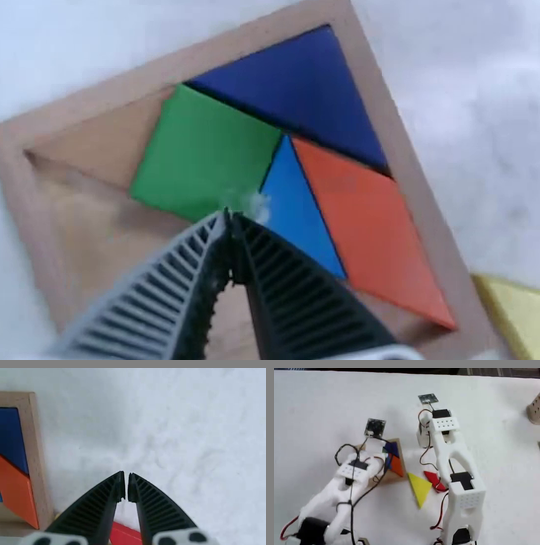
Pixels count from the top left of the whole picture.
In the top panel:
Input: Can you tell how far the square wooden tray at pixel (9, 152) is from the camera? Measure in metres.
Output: 0.136
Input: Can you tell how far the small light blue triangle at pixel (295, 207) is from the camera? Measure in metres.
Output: 0.137
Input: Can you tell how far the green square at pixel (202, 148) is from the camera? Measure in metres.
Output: 0.138
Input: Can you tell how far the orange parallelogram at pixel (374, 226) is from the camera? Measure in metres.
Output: 0.138
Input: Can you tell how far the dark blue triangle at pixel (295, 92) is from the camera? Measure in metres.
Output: 0.140
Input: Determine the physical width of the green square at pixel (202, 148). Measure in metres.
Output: 0.037
